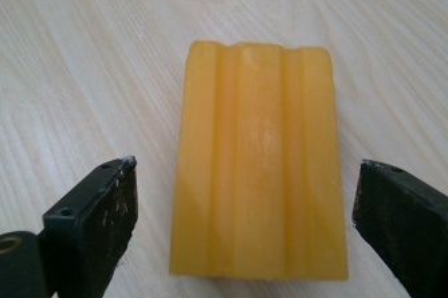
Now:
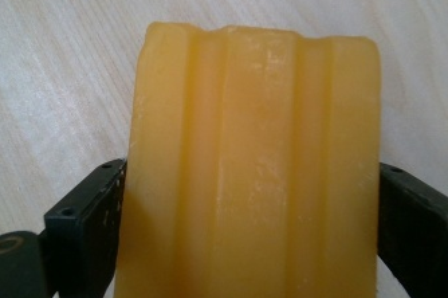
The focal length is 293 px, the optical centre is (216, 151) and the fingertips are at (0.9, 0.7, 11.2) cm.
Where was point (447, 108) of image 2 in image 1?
[385, 98]
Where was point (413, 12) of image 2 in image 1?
[355, 41]
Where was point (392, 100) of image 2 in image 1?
[348, 94]
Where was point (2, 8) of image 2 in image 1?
[85, 43]
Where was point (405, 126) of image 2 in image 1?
[358, 111]
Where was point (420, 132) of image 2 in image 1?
[369, 114]
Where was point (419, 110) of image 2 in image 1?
[366, 100]
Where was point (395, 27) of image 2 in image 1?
[344, 50]
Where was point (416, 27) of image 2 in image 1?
[358, 50]
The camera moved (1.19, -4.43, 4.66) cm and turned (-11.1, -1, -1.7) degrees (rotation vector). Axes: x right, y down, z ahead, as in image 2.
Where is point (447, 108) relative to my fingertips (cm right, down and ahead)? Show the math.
Same point in image 1: (385, 98)
Lens distortion: small
Without the rotation = (385, 98) rotated by (11.1, 1, 1.7) degrees = (404, 41)
Parallax in y = 41 - 108 = -67 px
Pixels from centre = 41 - 151 = -110 px
Depth = (focal length · move down - pixels from centre · move ahead) / parallax = (293 · (-4.43) - (-110) · 4.66) / (-67) = (-1297.99 - (-512.6)) / (-67) = -785.39 / (-67) = 11.7 cm
Right of the camera = (x - centre x) · depth / focal length = (447 - 216) · 11.7 / 293 = 9.2 cm
Down from the camera = (y - centre y) · depth / focal length = (108 - 151) · 11.7 / 293 = -1.7 cm
Offset = (right, down, depth) - fingertips = (9.2, -1.7, 11.7) - (0.9, 0.7, 11.2) = (8.3, -2.4, 0.5) cm
Between the fingers? no
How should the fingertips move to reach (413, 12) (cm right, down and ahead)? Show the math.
Same point in image 1: (355, 41)
Lens distortion: small
Without the rotation = (355, 41) rotated by (11.1, 1, 1.7) degrees = (380, -26)
Parallax in y = -26 - 12 = -38 px
Pixels from centre = -26 - 151 = -177 px
Depth = (focal length · move down - pixels from centre · move ahead) / parallax = (293 · (-4.43) - (-177) · 4.66) / (-38) = (-1297.99 - (-824.82)) / (-38) = -473.17 / (-38) = 12.5 cm
Right of the camera = (x - centre x) · depth / focal length = (413 - 216) · 12.5 / 293 = 8.4 cm
Down from the camera = (y - centre y) · depth / focal length = (12 - 151) · 12.5 / 293 = -5.9 cm
Offset = (right, down, depth) - fingertips = (8.4, -5.9, 12.5) - (0.9, 0.7, 11.2) = (7.5, -6.6, 1.3) cm
Between the fingers? no
